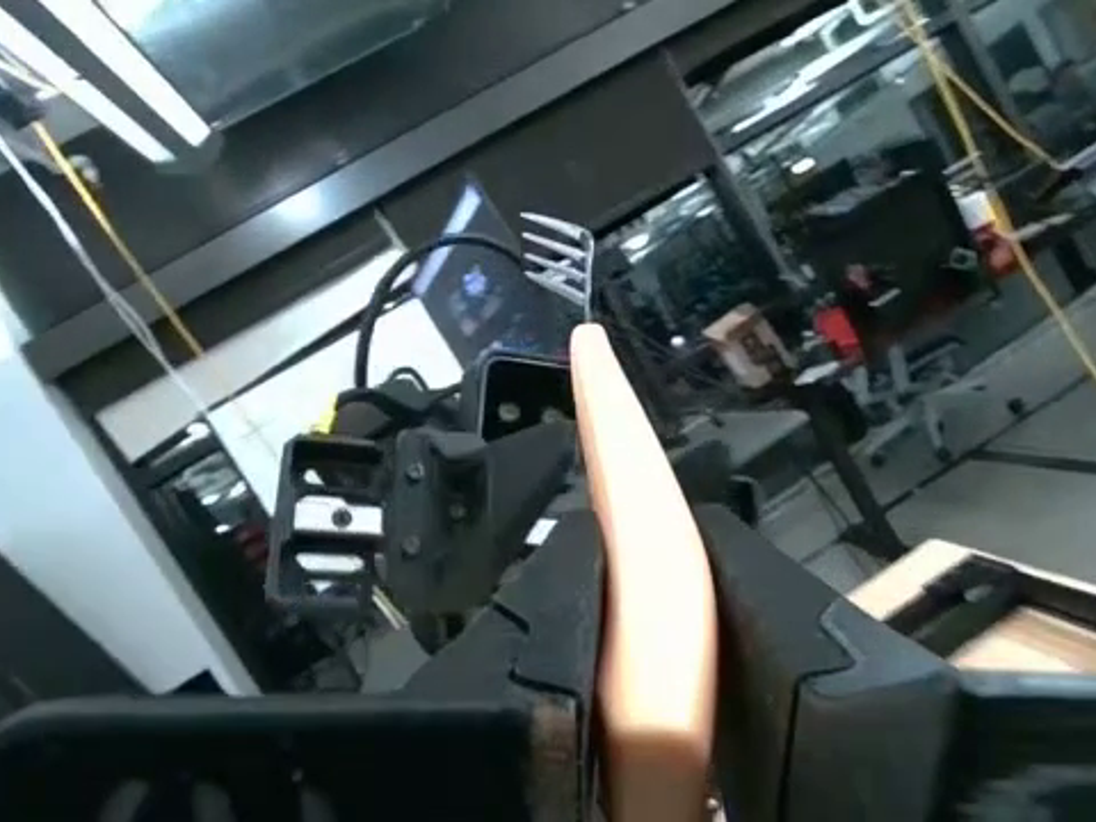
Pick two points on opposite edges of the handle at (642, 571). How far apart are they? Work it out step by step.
True span ≈ 1.2 cm
Opposite edges: (606, 574), (708, 566)
Apparent span = √((708 - 606)² + (574 - 566)²) = 102 px
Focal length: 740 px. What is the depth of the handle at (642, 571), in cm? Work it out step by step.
Distance = focal length × true span / apparent span = 740 × 1.2 / 102 = 8.7 cm
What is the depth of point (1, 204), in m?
3.19
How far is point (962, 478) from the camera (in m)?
2.95
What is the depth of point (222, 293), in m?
3.30
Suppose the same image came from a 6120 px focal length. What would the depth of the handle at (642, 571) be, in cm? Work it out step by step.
Distance = focal length × true span / apparent span = 6120 × 1.2 / 102 = 72.0 cm
